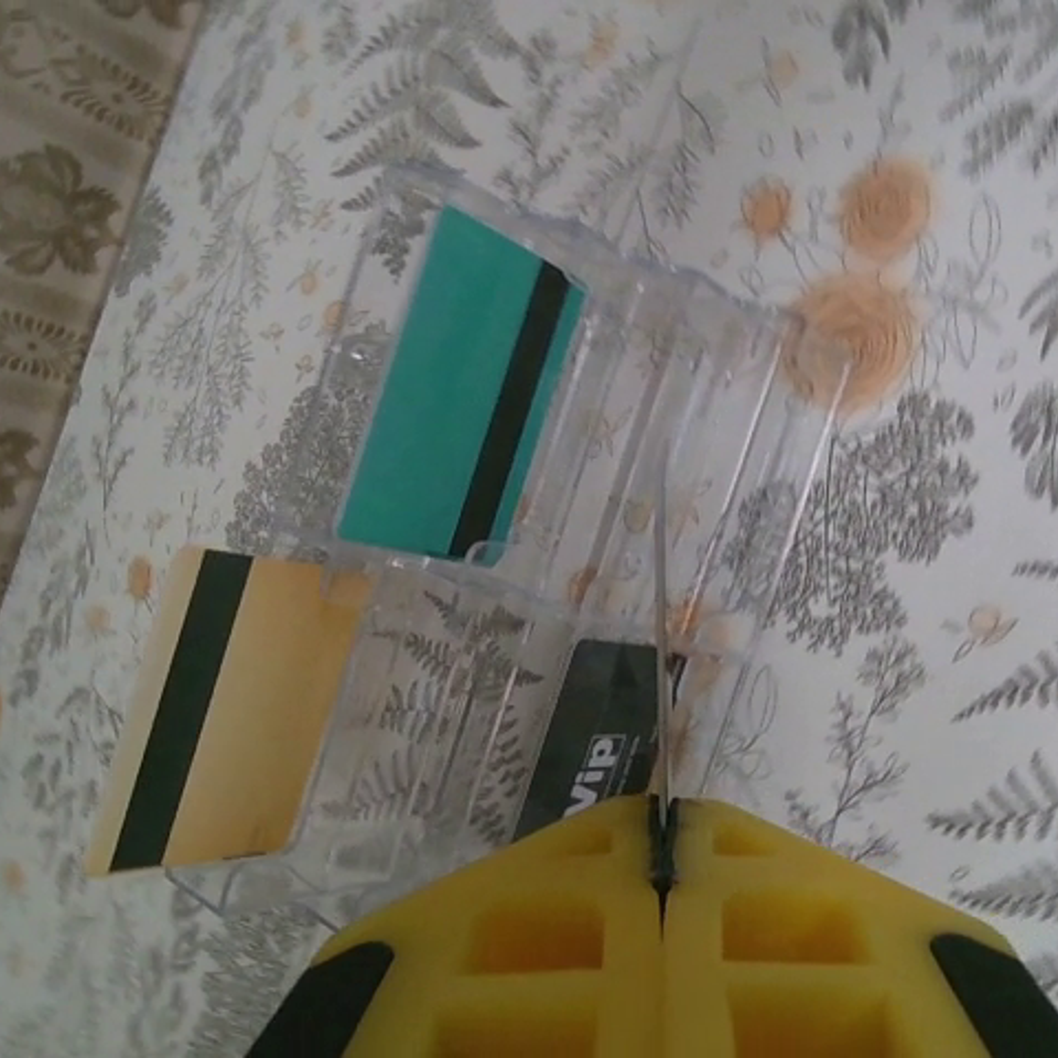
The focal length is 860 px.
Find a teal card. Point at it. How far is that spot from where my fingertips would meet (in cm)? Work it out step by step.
Where the fingertips would meet: pixel (661, 844), depth: about 9.4 cm
Teal card: pixel (463, 375), depth: about 22.5 cm
Forward = object depth - fingertip depth = 22.5 - 9.4 = 13.1 cm
Right of the fingertips: about -4.9 cm
Down from the fingertips: about -7.5 cm
Distance = sqrt(forward^2 + right^2 + down^2) = sqrt(13.1^2 + (-4.9)^2 + (-7.5)^2) = 15.9 cm
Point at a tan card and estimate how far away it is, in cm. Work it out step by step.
Position in the image: (232, 704)
Opposite edges: (185, 866), (278, 558)
Apparent span = sqrt((278 - 185)^2 + (866 - 558)^2) = 322 px
Real span: about 8.6 cm
Depth = focal length * real span / apparent span = 860 * 8.6 / 322 = 23.0 cm
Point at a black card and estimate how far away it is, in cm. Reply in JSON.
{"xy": [594, 761], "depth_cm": 24.6}
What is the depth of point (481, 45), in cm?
34.6
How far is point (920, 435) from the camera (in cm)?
24.6
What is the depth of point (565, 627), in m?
0.294
